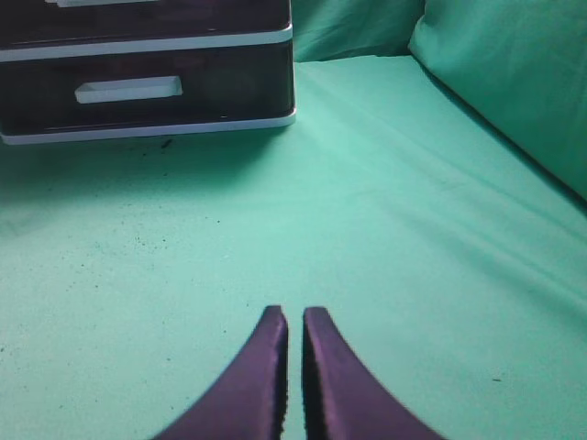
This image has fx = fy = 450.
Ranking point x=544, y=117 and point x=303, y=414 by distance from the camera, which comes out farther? point x=544, y=117
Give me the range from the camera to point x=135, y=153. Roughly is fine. 442 mm
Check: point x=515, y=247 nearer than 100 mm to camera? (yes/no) no
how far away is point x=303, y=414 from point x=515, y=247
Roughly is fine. 183 mm
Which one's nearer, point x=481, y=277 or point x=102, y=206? point x=481, y=277
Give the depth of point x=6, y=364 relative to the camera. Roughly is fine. 262 mm
